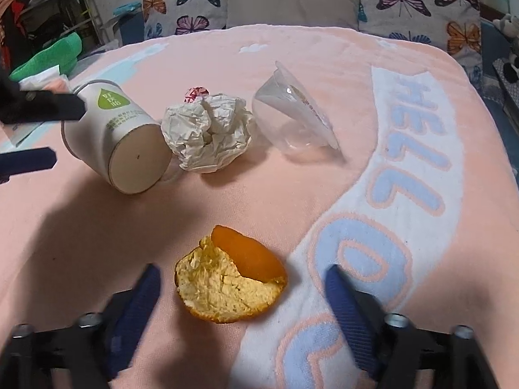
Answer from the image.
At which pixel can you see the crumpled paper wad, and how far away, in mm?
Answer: 208,132, 147 mm
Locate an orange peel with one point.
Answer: 230,277
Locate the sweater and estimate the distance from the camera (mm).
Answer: I can't find the sweater in this picture.
